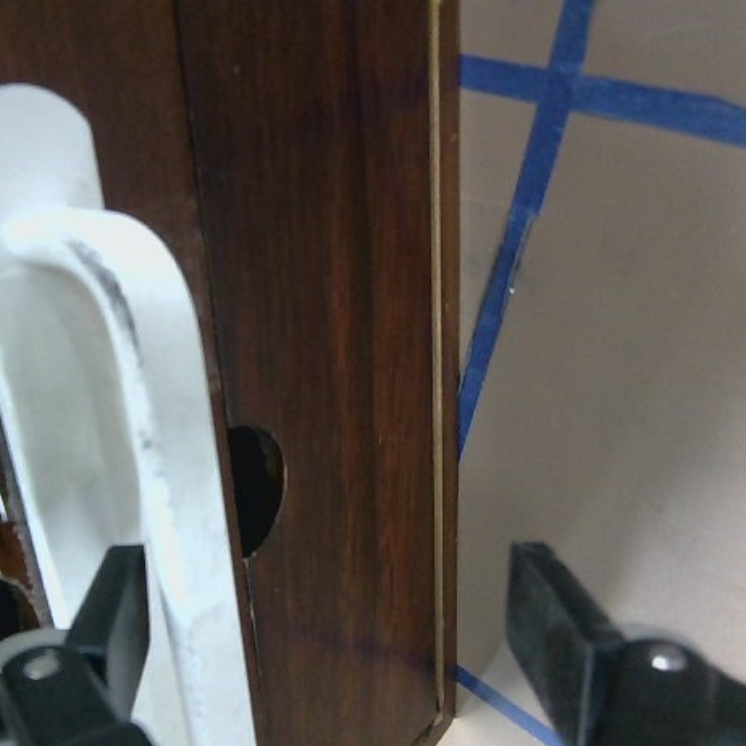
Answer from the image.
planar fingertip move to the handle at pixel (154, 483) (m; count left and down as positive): [0.031, -0.028]
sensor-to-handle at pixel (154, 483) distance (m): 0.128
